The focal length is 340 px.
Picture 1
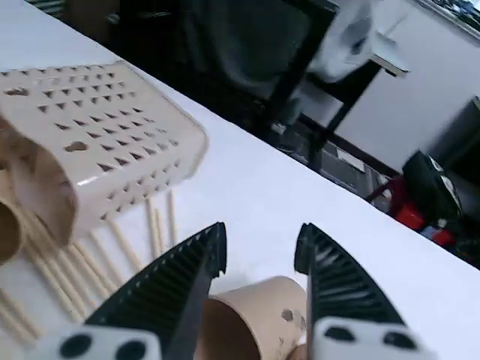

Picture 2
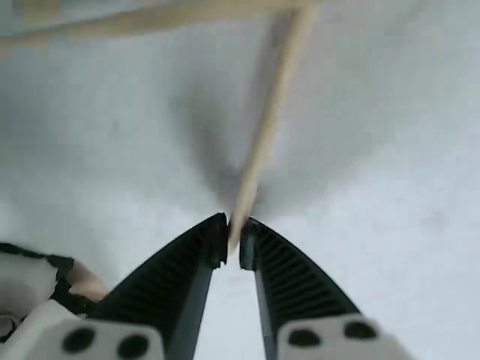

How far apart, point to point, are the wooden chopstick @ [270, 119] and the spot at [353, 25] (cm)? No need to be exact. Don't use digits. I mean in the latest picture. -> Three centimetres.
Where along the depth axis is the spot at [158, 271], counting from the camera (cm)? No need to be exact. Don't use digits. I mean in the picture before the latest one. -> Ten centimetres.
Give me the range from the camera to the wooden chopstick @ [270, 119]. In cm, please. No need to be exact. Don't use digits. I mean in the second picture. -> Ten centimetres.
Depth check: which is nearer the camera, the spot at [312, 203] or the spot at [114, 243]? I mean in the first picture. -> The spot at [114, 243].
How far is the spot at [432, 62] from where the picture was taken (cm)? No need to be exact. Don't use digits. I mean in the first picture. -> One hundred eighty-six centimetres.
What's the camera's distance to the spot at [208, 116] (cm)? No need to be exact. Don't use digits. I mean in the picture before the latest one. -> Forty-five centimetres.
